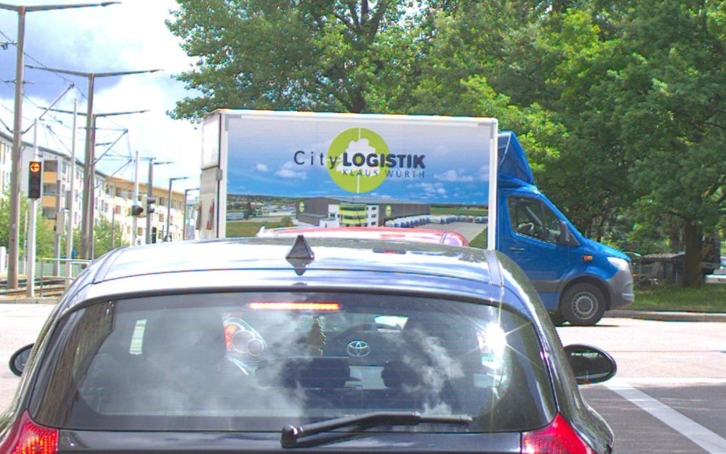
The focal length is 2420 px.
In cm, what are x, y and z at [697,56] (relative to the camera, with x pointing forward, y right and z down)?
(5636, 782, -395)

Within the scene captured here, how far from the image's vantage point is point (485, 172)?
125ft

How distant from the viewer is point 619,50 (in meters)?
65.7

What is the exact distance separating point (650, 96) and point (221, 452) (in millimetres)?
57846

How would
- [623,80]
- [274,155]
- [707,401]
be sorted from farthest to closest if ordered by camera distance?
[623,80] → [274,155] → [707,401]

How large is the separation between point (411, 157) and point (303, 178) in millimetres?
1746

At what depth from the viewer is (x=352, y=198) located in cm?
3784

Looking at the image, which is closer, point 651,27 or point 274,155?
point 274,155

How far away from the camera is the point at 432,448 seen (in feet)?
17.6

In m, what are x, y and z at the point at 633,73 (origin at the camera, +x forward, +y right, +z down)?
(63.25, 7.10, -4.00)

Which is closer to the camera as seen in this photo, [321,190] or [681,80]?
[321,190]

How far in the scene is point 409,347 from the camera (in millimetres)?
6210

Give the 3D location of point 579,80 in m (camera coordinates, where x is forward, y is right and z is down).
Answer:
(71.58, 6.42, -4.30)

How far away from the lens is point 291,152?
124 ft

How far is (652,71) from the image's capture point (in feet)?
203

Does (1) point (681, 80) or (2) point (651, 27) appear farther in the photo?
(2) point (651, 27)

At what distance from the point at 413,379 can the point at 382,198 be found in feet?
103

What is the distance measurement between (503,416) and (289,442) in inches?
25.7

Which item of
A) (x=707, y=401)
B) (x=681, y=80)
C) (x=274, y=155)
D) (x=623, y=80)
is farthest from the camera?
(x=623, y=80)

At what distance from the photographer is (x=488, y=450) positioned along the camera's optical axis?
5.42 meters

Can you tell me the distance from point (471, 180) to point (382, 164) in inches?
57.4

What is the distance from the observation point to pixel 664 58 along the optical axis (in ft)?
208

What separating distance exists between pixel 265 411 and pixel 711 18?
53.3 metres
